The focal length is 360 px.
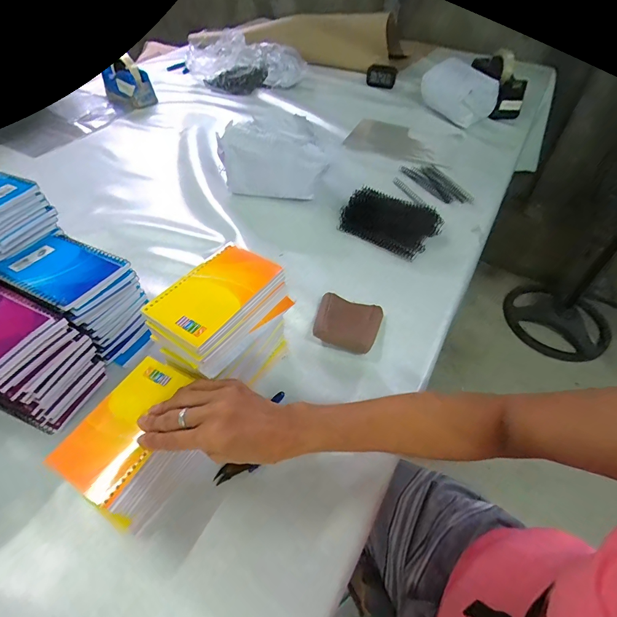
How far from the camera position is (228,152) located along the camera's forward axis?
2.292ft

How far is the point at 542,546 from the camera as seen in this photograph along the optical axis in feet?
1.291

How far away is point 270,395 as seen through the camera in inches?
18.75

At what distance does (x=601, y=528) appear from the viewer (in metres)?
0.467

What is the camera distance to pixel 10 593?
32.7 centimetres

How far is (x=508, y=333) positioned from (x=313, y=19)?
57.62 inches

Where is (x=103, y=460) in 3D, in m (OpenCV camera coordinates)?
(-0.184, 0.136, 0.327)

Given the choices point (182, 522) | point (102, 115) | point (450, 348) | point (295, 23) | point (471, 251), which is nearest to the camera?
point (182, 522)

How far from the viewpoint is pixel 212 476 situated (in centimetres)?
38.7

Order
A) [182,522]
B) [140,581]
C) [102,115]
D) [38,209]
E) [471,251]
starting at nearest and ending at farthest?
[140,581], [182,522], [38,209], [471,251], [102,115]

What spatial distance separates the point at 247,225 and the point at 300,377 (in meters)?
0.340

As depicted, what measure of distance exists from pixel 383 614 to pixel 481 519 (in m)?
0.184

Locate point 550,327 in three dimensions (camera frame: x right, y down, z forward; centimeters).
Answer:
(107.2, 8.3, 161.2)

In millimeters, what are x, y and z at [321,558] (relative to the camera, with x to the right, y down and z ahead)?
(12, 236, 343)

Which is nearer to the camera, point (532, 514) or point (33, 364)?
point (33, 364)

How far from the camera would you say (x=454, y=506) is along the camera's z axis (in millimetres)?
504

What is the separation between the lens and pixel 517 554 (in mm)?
391

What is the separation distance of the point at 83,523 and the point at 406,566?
1.280ft

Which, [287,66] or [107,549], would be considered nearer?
[107,549]

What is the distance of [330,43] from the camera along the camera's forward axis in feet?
4.160

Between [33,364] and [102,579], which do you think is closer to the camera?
[102,579]

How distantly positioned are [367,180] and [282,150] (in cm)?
20.5

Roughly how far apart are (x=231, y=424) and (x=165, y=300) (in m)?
0.142
